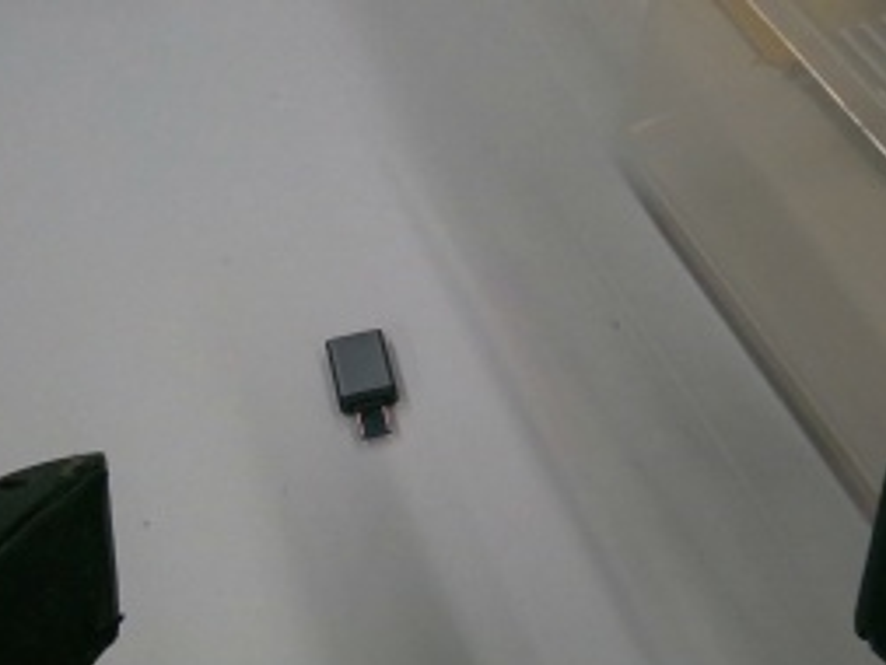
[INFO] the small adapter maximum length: 26 mm.
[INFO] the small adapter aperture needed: 14 mm.
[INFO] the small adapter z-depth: 185 mm.
